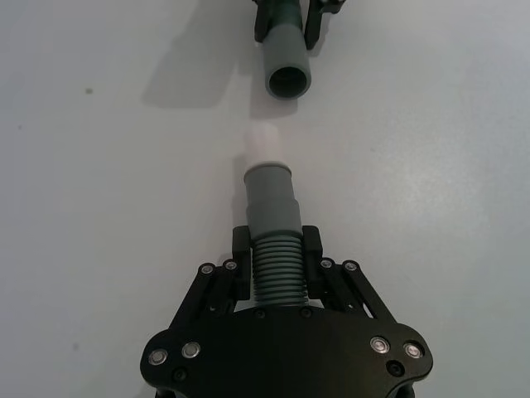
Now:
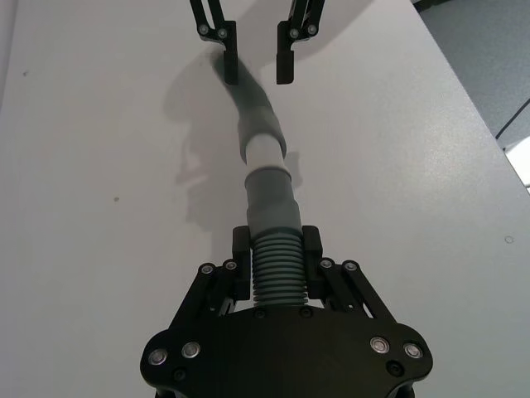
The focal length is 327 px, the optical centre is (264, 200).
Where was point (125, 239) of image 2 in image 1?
[98, 136]
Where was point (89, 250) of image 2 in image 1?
[39, 136]
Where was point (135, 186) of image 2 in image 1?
[132, 76]
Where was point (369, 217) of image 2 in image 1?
[445, 205]
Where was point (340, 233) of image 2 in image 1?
[405, 214]
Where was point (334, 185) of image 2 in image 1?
[404, 153]
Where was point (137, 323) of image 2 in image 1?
[81, 256]
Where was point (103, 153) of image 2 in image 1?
[99, 26]
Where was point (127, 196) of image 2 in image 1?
[118, 85]
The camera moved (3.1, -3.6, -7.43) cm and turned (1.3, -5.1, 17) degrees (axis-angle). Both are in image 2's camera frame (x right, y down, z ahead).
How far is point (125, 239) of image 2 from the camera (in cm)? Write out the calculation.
Match in image 1: (98, 136)
Lens distortion: small
With the camera's turn undone = (98, 136) rotated by (-1.3, 5.1, -17) degrees = (123, 191)
Shift in y = 191 - 239 = -48 px
Pixels from centre = 191 - 200 = -9 px
Depth = (focal length · move down - pixels from centre · move ahead) / shift = (327 · (-3.6) - (-9) · (-7.43)) / (-48) = (-1177.2 - 66.87) / (-48) = -1244.07 / (-48) = 25.9 cm
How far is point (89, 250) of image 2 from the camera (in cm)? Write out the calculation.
Match in image 1: (39, 136)
Lens distortion: small
With the camera's turn undone = (39, 136) rotated by (-1.3, 5.1, -17) degrees = (72, 207)
Shift in y = 207 - 250 = -43 px
Pixels from centre = 207 - 200 = 7 px
Depth = (focal length · move down - pixels from centre · move ahead) / shift = (327 · (-3.6) - 7 · (-7.43)) / (-43) = (-1177.2 - (-52.01)) / (-43) = -1125.19 / (-43) = 26.2 cm
